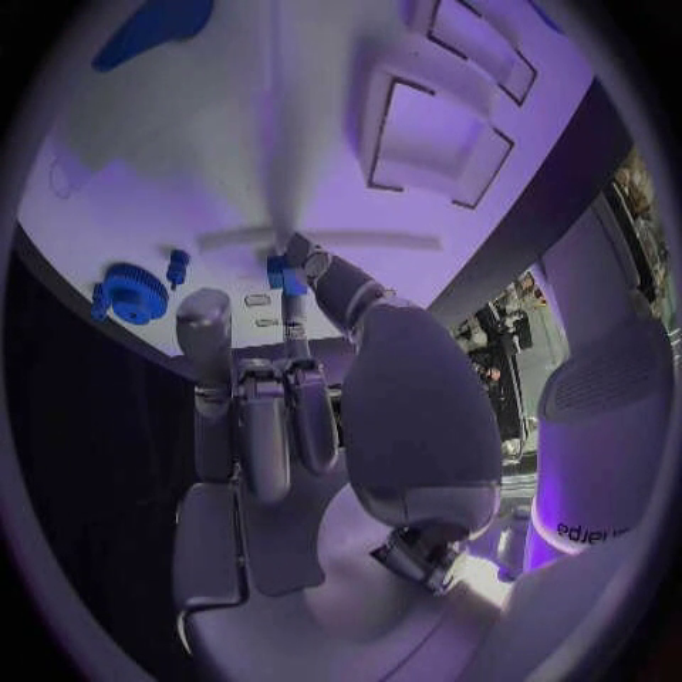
Query: Give the range difference of the surface at (472, 286) relative to the small blue peg at (175, 262). Measure in meters. If something is missing from the image, reply "absent".
Result: 0.116 m more distance.
